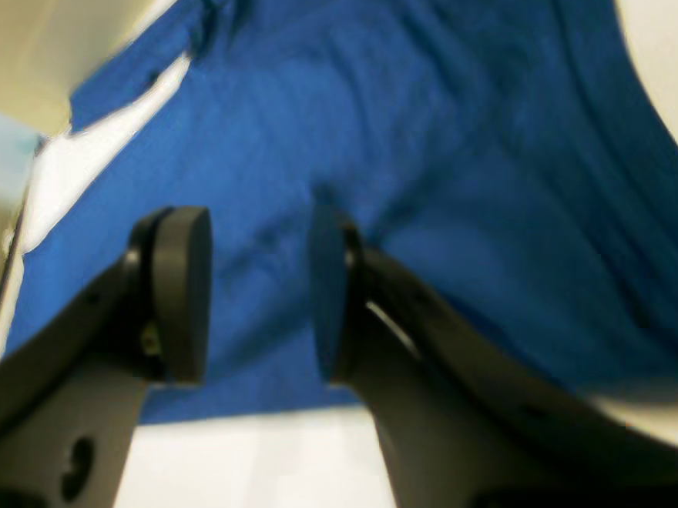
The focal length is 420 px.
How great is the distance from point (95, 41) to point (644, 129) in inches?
25.02

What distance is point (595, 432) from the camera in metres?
0.055

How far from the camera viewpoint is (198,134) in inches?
13.23

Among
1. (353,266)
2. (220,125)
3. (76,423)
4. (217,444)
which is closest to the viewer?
(76,423)

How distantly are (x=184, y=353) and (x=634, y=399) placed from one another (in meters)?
0.123

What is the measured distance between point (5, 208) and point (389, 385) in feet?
2.785

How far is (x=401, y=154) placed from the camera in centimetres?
20.6

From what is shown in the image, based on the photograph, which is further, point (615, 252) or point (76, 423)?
point (615, 252)

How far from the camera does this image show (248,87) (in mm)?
311

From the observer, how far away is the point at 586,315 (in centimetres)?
14.2

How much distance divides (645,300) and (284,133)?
0.658 ft

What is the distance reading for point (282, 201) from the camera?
0.806 feet

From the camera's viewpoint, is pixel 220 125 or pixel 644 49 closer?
pixel 644 49

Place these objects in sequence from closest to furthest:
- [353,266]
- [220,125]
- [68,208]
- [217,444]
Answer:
1. [353,266]
2. [217,444]
3. [220,125]
4. [68,208]

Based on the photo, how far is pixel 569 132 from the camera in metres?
0.165

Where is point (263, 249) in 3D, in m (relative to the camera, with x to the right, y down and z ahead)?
(-0.045, -0.002, 0.242)

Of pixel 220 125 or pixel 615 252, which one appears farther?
pixel 220 125

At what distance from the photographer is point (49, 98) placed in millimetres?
584

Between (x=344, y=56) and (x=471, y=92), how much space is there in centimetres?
9.3

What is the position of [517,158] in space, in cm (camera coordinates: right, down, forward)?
(6.7, -3.7, 17.4)

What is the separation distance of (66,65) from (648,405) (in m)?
0.707

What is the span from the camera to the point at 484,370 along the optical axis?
0.065 metres

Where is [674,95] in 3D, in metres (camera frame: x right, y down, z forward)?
(0.105, -0.050, 0.149)
